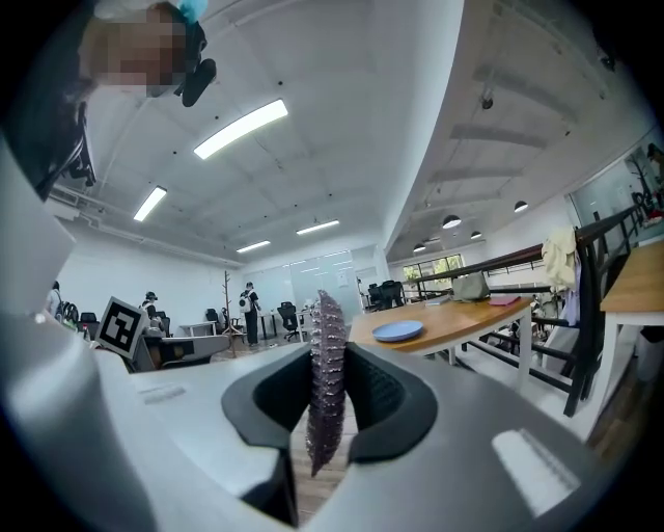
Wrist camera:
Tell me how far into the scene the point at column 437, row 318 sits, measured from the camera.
about 74 cm

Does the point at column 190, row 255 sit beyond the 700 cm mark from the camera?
nope

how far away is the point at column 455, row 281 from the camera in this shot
about 95 cm

